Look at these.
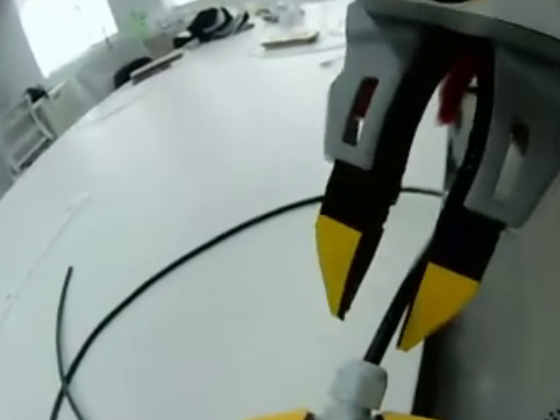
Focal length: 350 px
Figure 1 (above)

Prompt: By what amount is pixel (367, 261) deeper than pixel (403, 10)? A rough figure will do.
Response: Roughly 41 millimeters.

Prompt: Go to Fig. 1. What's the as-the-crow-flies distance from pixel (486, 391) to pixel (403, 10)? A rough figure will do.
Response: I get 229 millimeters.

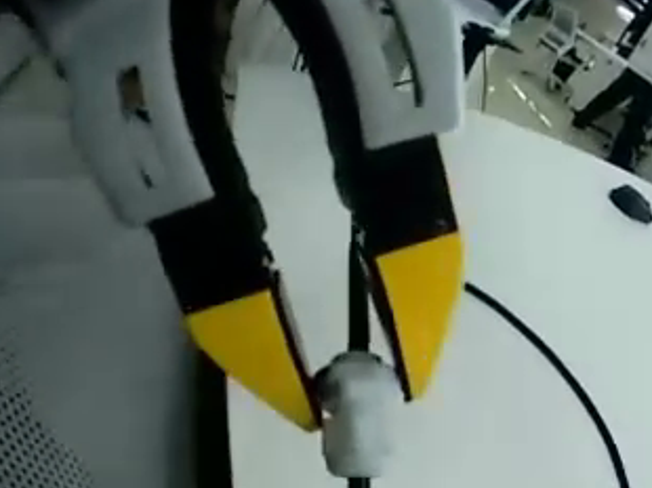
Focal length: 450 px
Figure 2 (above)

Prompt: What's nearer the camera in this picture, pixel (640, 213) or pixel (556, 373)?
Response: Pixel (556, 373), I think.

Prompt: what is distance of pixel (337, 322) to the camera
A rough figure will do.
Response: I'd estimate 286 millimeters.

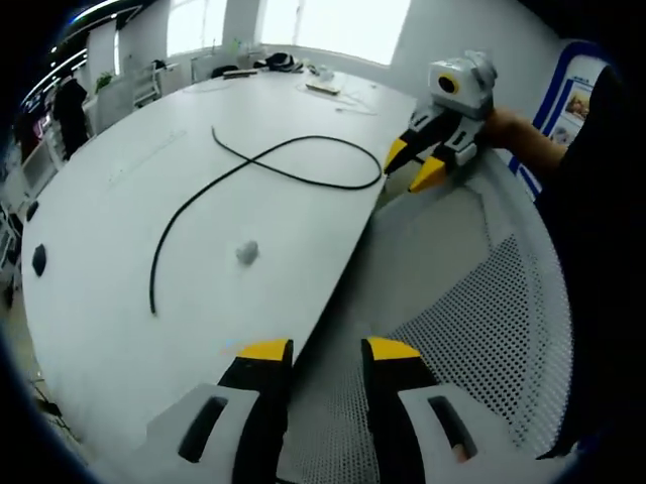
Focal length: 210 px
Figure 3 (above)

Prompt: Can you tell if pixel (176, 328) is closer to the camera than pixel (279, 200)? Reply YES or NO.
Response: YES

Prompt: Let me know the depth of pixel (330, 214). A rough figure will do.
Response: 363 millimeters or so.

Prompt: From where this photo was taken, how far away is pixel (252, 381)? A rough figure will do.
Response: It's 67 millimeters away.

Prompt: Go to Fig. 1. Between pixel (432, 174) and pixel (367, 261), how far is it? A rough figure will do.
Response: Straight line: 267 millimeters.

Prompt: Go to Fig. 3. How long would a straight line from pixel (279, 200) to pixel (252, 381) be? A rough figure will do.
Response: Roughly 325 millimeters.

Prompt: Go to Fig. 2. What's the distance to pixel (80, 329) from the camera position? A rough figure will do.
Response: Roughly 231 millimeters.

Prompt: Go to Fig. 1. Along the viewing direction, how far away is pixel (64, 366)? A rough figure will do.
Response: About 298 millimeters from the camera.

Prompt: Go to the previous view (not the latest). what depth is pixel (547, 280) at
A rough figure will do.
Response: Roughly 389 millimeters.

